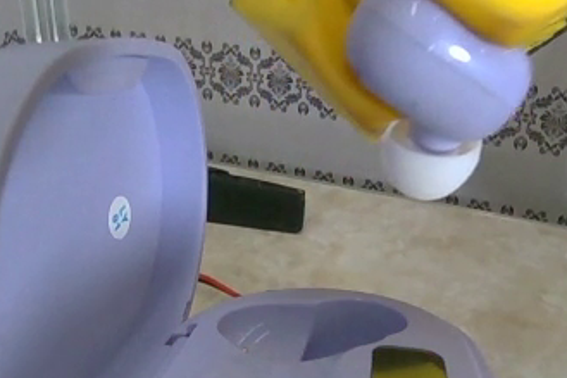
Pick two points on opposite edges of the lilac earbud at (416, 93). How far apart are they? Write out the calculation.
Physical span ~ 1.7 cm
Edges: (348, 51), (485, 135)
Span in pixels = sqrt((485 - 348)**2 + (135 - 51)**2) = 161 px
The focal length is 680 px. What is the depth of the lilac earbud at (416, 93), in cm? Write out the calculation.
Distance from the camera = focal length * physical span / span in pixels = 680 * 1.7 / 161 = 7.2 cm
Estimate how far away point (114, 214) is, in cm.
8.7
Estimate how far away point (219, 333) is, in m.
0.083
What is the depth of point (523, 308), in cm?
51.4
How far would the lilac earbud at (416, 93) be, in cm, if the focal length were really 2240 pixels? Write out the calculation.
Distance from the camera = focal length * physical span / span in pixels = 2240 * 1.7 / 161 = 23.7 cm
